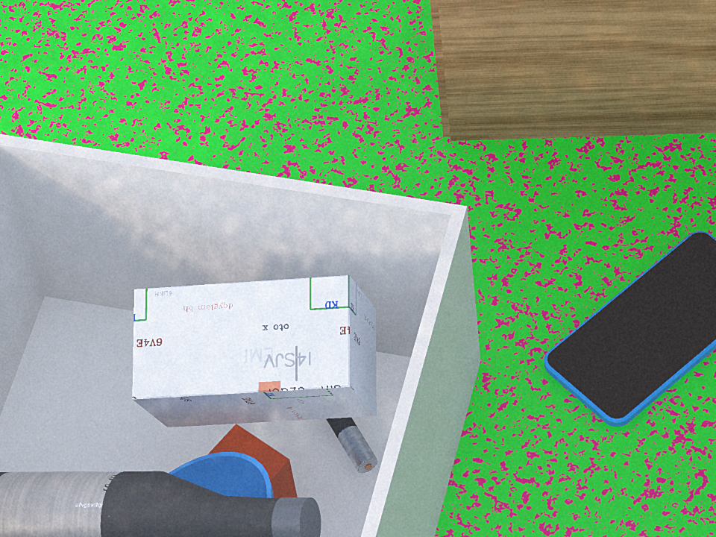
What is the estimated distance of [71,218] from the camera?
171.1 centimetres

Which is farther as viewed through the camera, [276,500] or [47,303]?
[47,303]

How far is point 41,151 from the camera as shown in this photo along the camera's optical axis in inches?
65.21

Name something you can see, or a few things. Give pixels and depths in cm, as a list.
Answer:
- box (255, 351): 159.7 cm

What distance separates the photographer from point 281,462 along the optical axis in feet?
5.41

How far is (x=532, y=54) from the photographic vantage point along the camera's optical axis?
176.8cm

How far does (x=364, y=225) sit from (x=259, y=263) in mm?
95

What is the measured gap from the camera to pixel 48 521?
5.096ft

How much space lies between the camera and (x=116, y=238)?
171.7 cm

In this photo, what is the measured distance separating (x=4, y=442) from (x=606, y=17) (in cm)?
46.8

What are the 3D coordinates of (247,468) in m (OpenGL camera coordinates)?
(-0.065, -0.118, -1.607)

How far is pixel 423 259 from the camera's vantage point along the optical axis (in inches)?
65.00

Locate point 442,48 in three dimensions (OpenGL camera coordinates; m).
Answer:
(0.055, 0.142, -1.765)

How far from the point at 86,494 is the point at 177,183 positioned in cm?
20.9

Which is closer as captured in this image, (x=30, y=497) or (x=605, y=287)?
(x=30, y=497)

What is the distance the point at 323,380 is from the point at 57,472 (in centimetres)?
16.2

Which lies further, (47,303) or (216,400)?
(47,303)

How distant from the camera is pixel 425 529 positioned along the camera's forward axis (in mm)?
1642
